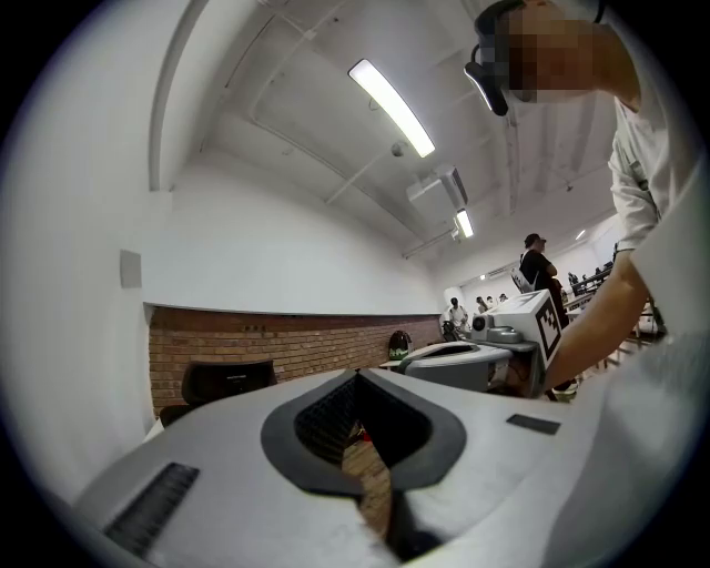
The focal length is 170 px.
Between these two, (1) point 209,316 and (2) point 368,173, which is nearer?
(1) point 209,316

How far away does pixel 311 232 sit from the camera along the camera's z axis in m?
2.058

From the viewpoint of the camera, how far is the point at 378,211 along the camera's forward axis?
2.981 m

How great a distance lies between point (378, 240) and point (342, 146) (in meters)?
1.893

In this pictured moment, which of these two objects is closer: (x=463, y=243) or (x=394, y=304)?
(x=394, y=304)

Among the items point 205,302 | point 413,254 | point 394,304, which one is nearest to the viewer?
point 205,302

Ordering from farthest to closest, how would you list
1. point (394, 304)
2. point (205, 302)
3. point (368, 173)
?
point (394, 304) → point (368, 173) → point (205, 302)

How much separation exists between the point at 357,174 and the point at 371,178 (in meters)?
0.430

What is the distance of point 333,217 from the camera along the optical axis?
2494 millimetres

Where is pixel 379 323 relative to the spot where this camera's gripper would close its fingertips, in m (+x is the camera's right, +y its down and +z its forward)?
(0.370, 0.570, 2.528)

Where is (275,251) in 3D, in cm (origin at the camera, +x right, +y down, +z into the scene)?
(-82.9, -34.5, 159.9)

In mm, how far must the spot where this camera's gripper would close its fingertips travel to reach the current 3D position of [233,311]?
1437

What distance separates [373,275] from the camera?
2.783 metres

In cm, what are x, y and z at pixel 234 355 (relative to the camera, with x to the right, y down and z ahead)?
(-96.8, 56.4, 109.7)

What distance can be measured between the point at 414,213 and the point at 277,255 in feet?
9.892

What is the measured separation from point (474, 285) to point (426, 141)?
458.6cm

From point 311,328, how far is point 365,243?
6.035 ft

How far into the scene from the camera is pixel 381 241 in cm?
343.6

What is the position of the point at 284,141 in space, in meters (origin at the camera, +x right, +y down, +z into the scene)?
(-0.846, -1.692, 1.516)

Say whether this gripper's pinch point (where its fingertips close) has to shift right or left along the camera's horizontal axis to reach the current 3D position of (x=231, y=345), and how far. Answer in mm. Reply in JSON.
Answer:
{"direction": "left", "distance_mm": 1006}

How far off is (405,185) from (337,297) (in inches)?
90.69

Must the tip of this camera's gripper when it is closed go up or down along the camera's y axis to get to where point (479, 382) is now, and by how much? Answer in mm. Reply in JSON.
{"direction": "down", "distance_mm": 25}

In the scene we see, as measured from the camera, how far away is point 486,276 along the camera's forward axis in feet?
14.092

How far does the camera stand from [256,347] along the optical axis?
4.106 ft

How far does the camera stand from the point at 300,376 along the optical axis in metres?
1.437

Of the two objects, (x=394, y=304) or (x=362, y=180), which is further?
(x=394, y=304)

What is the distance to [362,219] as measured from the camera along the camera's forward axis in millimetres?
3104
